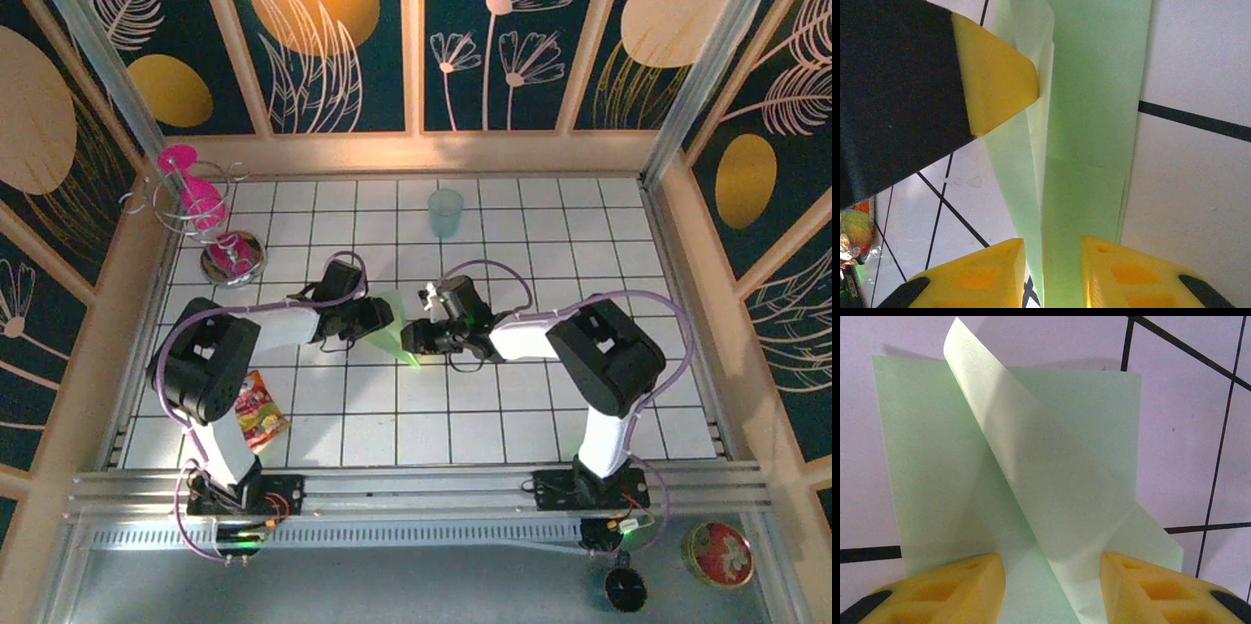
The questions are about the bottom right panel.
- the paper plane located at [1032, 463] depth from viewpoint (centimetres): 9
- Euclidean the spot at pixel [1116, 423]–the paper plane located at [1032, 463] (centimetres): 5
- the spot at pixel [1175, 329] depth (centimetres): 13
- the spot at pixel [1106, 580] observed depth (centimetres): 9
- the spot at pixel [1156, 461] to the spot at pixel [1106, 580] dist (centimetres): 7
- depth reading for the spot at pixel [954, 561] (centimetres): 8
